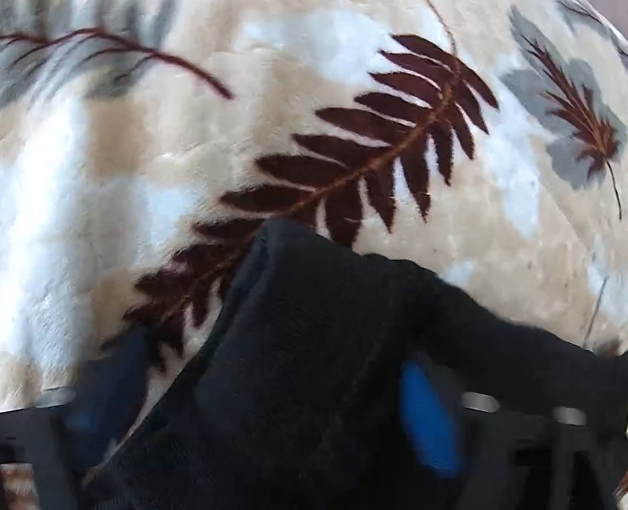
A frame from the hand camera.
Of the spot at pixel column 477, row 45 and the spot at pixel column 312, row 292, nearest the camera position is the spot at pixel column 312, row 292.
Of the spot at pixel column 479, row 161 and the spot at pixel column 147, row 457, nearest the camera position is the spot at pixel column 147, row 457.
The distance between the lens and the spot at pixel column 322, row 432 is 8.5 cm.
Between the spot at pixel column 170, row 467 and the spot at pixel column 355, row 335, the distance is 6.2 cm.
The estimated depth of the spot at pixel column 170, row 467 from the camera is 7.6 cm.
The estimated depth of the spot at pixel column 355, row 335 from the camera is 9.1 cm.
